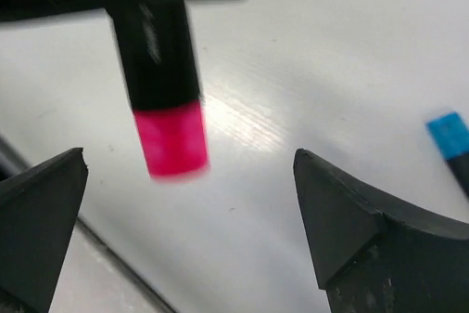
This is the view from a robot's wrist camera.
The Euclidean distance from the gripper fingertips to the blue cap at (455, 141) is 24.3 centimetres.
